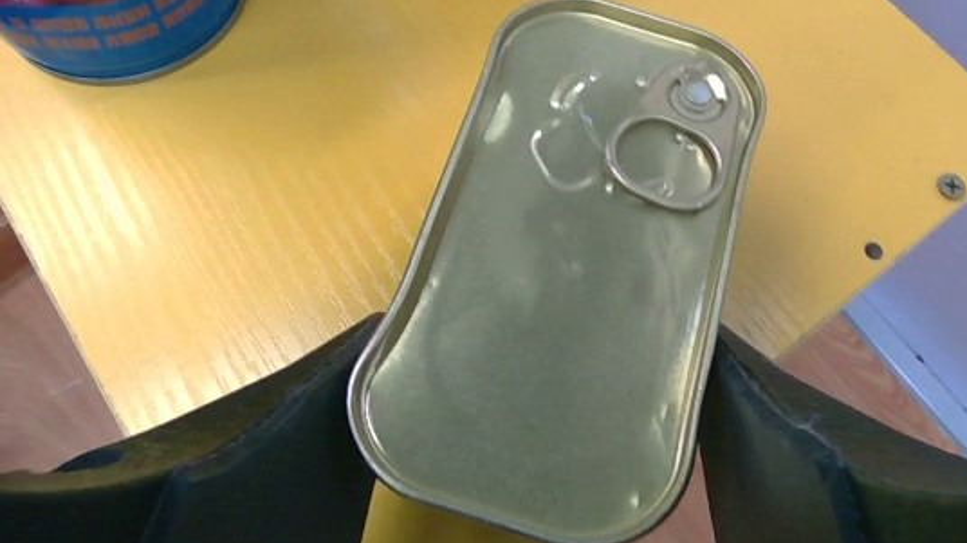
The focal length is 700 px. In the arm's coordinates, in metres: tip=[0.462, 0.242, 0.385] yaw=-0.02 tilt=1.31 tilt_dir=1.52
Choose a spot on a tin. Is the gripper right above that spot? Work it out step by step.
Tin: at (527, 385)
Where the gripper would land: (541, 333)
Gap right in the image ≈ -0.004 m
Gap up in the image ≈ -0.018 m
Image right, in the arm's axes = (cos(yaw), sin(yaw)) = (cos(-0.02), sin(-0.02)) = (1.000, -0.020)
Image up, in the arm's axes = (-sin(yaw), cos(yaw)) = (0.020, 1.000)
Move = gap right × image right + gap up × image up = -0.004 × (1.000, -0.020) + (-0.018) × (0.020, 1.000) = (-0.004, -0.018) m
Goal = tip + move = (0.462, 0.242) + (-0.004, -0.018) = (0.458, 0.224) m
Length of the move = √((-0.004)² + (-0.018)²) = 0.018 m
Lined up (within 0.02 m)? 0.018 < 0.02, so yes
